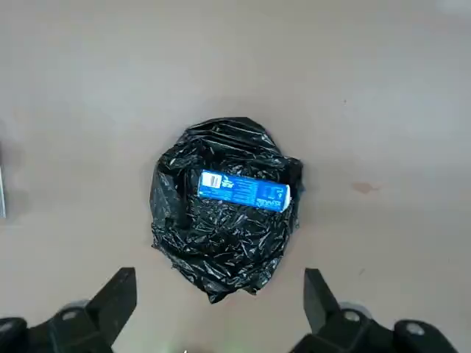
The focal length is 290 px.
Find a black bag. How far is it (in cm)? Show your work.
Pixel: (226, 245)
Edge pixels: (172, 263), (279, 151)
Apparent size = sqrt((279 - 172)^2 + (263 - 151)^2) = 155 px
Actual size ≈ 33.3 cm
Depth = focal length * actual size / apparent size = 290 * 33.3 / 155 = 62.3 cm
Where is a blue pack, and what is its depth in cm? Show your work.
Pixel: (260, 194)
Edge pixels: (199, 182), (290, 199)
Apparent size = sqrt((290 - 199)^2 + (199 - 182)^2) = 93 px
Actual size ≈ 18.6 cm
Depth = focal length * actual size / apparent size = 290 * 18.6 / 93 = 58.0 cm
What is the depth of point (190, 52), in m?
0.590
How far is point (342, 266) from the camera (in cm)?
67.0
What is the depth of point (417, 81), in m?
0.595
